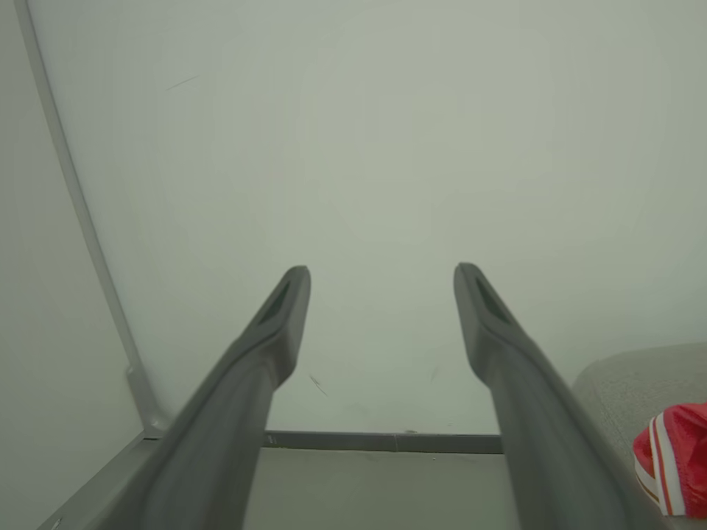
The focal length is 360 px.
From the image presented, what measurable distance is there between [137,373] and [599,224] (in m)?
1.078

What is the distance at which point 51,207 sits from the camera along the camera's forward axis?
2.646 ft

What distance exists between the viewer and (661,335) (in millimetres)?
613

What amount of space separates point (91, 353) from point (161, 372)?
16.8 cm

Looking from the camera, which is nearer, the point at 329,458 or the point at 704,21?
the point at 704,21

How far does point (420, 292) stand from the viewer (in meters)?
0.713

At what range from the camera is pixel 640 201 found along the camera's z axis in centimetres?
56.6

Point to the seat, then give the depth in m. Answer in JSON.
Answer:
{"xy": [695, 375], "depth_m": 0.374}

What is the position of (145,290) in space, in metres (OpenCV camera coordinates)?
(-0.496, 0.061, 0.889)

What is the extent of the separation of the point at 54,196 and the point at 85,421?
501 mm

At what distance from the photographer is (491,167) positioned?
61.5 centimetres

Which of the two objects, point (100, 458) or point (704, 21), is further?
point (100, 458)

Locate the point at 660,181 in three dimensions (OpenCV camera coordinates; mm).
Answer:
(472, -129, 551)

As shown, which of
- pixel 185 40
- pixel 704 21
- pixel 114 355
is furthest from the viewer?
pixel 114 355

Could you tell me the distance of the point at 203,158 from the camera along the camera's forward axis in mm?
751

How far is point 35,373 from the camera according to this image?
0.729 meters

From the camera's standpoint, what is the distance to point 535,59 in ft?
1.828

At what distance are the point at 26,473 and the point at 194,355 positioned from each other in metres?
0.381
